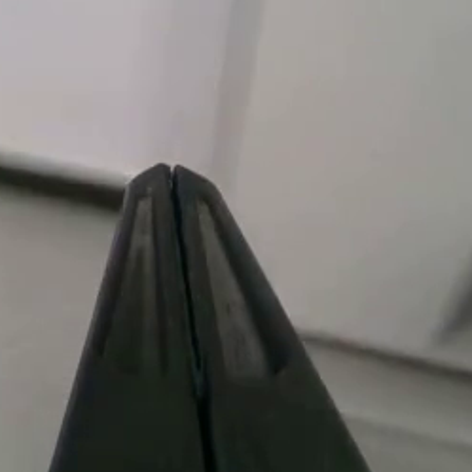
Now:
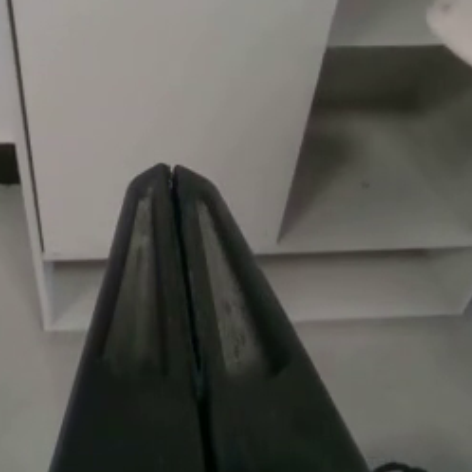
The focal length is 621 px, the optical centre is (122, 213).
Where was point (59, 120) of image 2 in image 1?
[250, 194]
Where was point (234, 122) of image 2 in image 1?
[413, 231]
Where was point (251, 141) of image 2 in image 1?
[426, 251]
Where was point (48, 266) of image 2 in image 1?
hidden
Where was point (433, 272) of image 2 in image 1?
out of view
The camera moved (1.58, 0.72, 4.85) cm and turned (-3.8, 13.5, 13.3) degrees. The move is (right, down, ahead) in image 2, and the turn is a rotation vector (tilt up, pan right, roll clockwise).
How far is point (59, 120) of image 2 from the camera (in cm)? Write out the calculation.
Same point in image 1: (250, 194)
Lens distortion: small
With the camera's turn undone = (250, 194) rotated by (3.8, -13.5, -13.3) degrees = (91, 142)
Disparity in x = 91 - 59 = 32 px
Pixels from centre = 91 - 122 = -31 px
Depth = (focal length * move right - pixels from centre * move ahead) / disparity = (621 * 1.58 - (-31) * 4.85) / 32 = (981.18 - (-150.35)) / 32 = 1131.53 / 32 = 35.4 cm
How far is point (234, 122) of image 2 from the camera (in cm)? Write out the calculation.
Same point in image 1: (413, 231)
Lens distortion: small
With the camera's turn undone = (413, 231) rotated by (3.8, -13.5, -13.3) degrees = (243, 144)
Disparity in y = 144 - 122 = 22 px
Pixels from centre = 144 - 213 = -69 px
Depth = (focal length * move down - pixels from centre * move ahead) / disparity = (621 * 0.72 - (-69) * 4.85) / 22 = (447.12 - (-334.65)) / 22 = 781.77 / 22 = 35.5 cm
